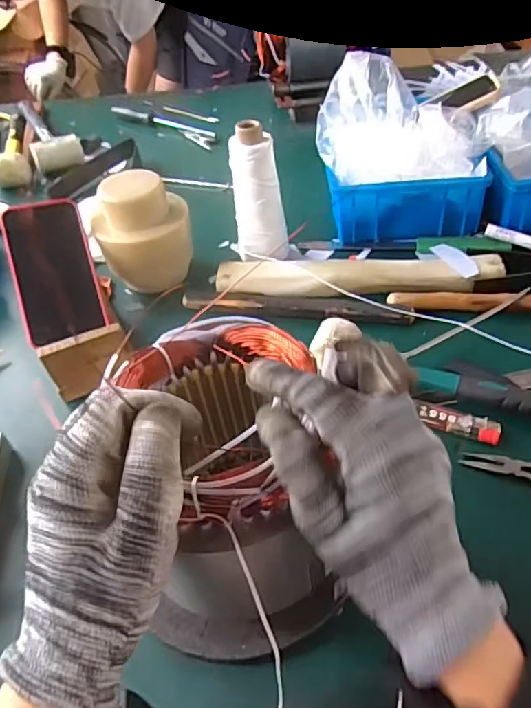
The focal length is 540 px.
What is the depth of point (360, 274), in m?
0.622
